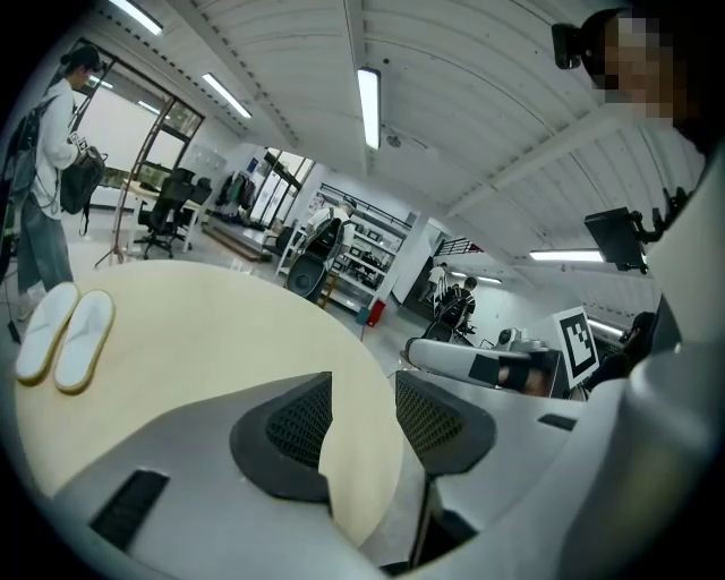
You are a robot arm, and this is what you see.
> How much distance separates the camera from the point at (404,153)?
Around 230 centimeters
> Guess how far the point at (295,375) is from the lens.
Around 39 centimeters
> Seen from the camera, which is farther off, the point at (381,397) or the point at (367,229)?
The point at (367,229)
